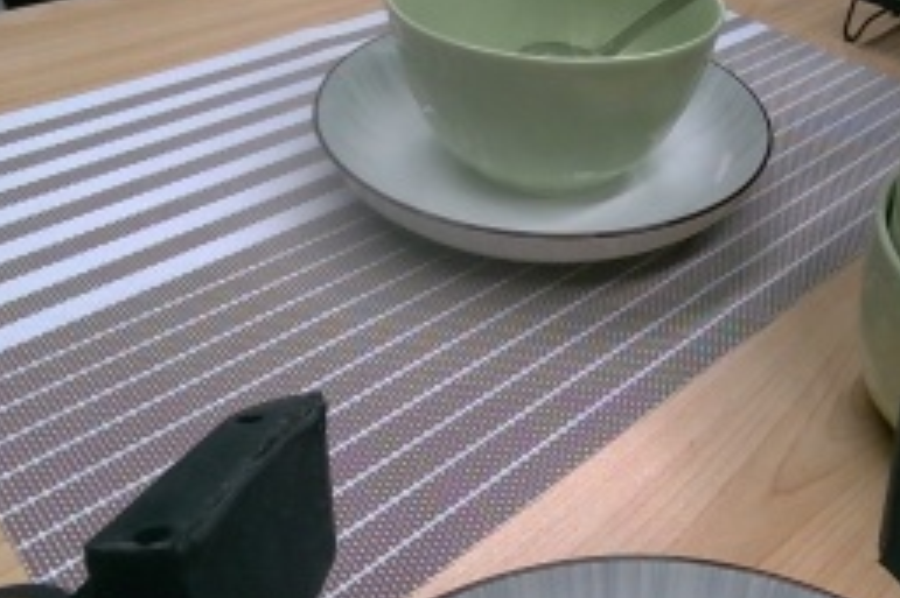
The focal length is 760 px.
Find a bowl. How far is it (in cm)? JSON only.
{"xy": [548, 120], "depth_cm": 31.1}
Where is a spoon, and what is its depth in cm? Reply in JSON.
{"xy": [625, 36], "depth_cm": 37.0}
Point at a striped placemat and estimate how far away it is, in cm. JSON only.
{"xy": [124, 264], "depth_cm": 28.3}
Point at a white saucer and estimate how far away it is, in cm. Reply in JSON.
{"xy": [379, 110], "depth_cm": 36.9}
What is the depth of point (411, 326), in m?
0.315
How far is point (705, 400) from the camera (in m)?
0.298
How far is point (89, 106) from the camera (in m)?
0.361
